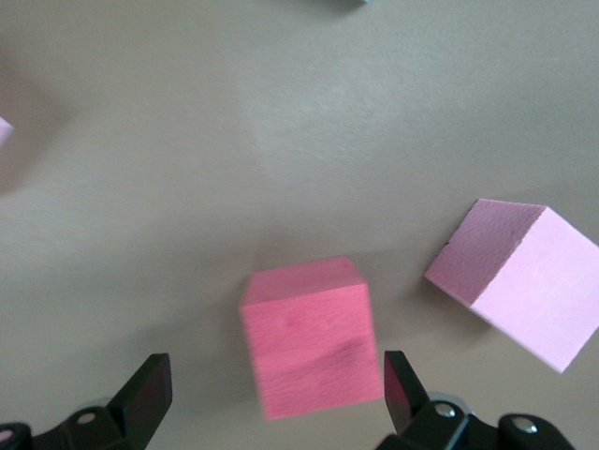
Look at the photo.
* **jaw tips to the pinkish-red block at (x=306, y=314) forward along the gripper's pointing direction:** 0.8 cm
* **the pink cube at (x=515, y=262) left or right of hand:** right
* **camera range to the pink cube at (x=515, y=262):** 17.3 cm
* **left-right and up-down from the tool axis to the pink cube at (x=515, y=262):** right 11.4 cm; up 4.1 cm
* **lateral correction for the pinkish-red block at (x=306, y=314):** right
